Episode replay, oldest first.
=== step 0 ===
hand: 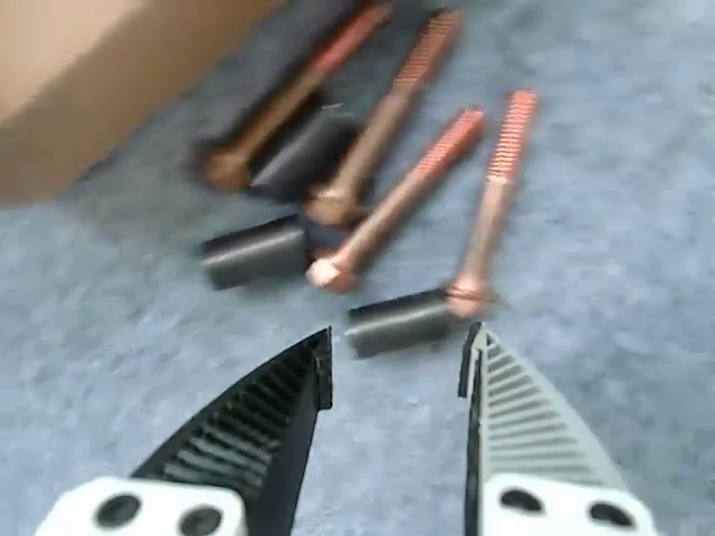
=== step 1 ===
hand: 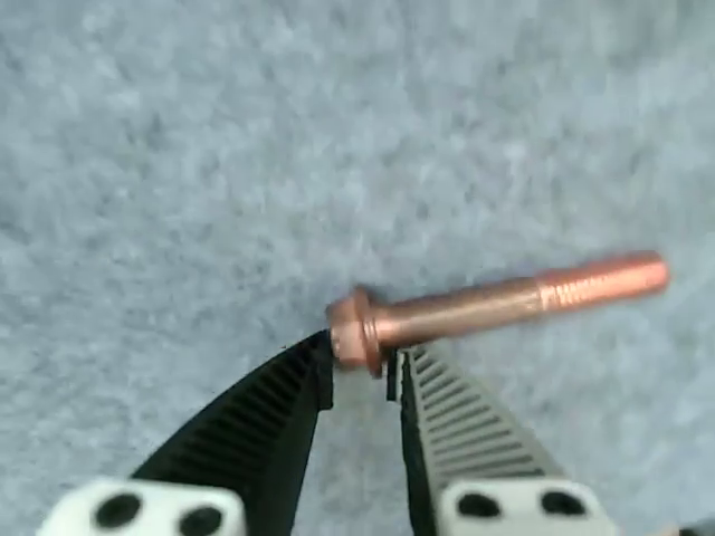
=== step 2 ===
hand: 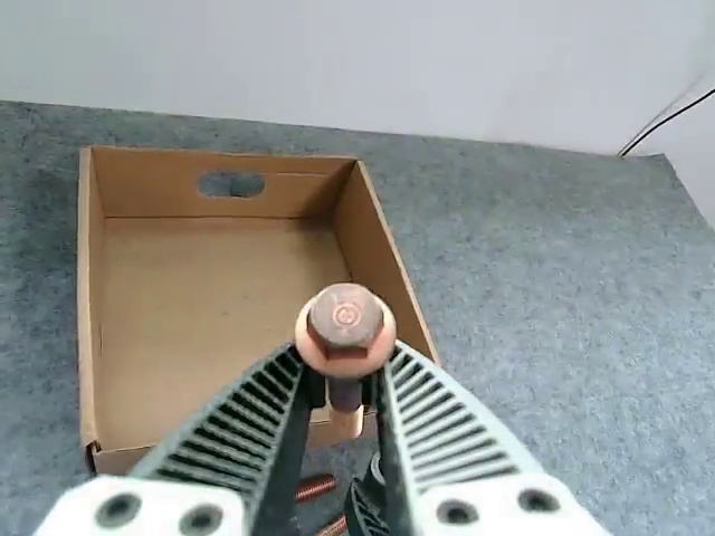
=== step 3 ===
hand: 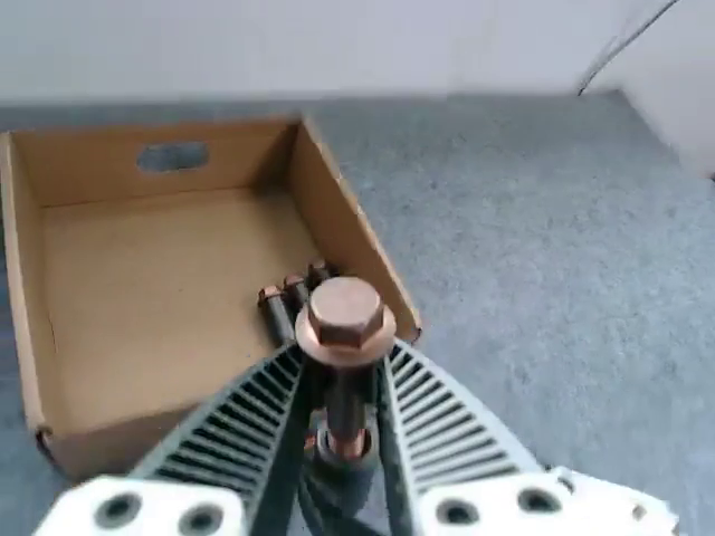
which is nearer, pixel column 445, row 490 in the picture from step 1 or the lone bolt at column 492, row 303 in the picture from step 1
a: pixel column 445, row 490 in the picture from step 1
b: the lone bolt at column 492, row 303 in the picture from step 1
a
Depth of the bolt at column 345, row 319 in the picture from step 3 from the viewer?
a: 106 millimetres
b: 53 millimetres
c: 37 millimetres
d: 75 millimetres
a
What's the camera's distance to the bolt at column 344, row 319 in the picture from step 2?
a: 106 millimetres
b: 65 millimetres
a
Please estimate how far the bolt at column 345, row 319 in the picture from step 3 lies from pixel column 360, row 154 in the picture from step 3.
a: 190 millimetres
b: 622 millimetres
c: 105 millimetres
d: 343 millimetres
d
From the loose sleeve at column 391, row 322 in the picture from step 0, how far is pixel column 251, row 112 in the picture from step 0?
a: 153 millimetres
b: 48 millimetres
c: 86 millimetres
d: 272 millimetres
c
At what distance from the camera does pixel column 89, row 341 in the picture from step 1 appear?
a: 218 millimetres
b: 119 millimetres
b
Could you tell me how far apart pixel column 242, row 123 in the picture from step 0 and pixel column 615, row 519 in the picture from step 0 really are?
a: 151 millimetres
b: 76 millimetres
a
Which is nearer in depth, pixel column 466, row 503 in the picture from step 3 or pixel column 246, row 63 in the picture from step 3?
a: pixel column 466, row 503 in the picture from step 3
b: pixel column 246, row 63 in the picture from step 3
a
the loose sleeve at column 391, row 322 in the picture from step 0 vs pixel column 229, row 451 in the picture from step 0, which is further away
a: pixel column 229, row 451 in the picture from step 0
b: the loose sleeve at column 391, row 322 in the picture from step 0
b
